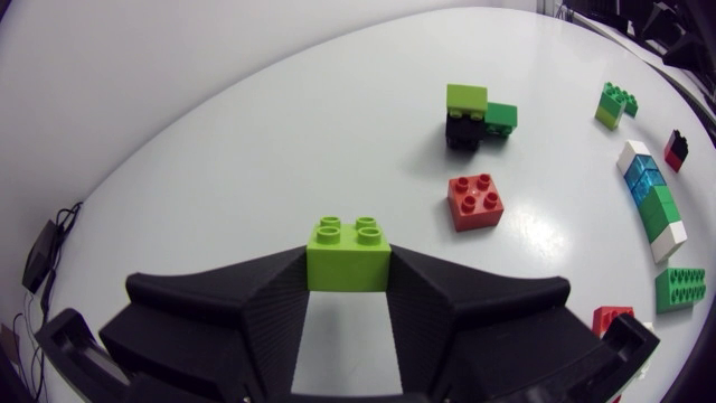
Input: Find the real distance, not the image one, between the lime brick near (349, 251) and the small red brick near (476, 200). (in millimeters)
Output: 95 millimeters
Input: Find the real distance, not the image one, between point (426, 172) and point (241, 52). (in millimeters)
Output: 469 millimeters
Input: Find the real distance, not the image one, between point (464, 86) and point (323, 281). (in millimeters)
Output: 162 millimeters
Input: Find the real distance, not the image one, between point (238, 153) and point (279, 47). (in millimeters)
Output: 341 millimeters
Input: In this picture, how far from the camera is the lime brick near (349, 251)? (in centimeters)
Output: 9.3 centimeters
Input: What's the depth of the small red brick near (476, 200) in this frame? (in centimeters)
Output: 14.3 centimeters
